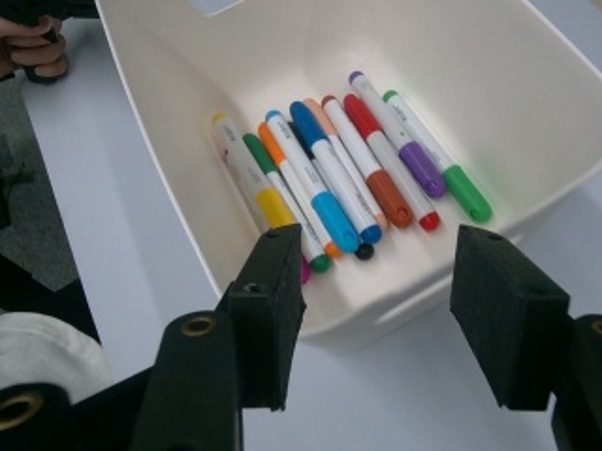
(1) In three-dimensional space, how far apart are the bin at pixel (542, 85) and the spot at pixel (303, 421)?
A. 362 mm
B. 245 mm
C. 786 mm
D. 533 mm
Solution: B.
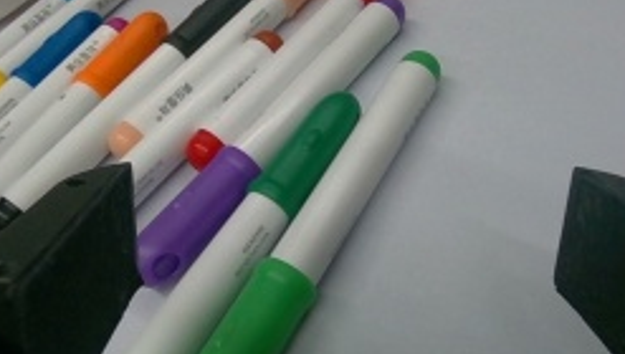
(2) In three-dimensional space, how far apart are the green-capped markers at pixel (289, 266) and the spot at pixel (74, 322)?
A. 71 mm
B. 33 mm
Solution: A.
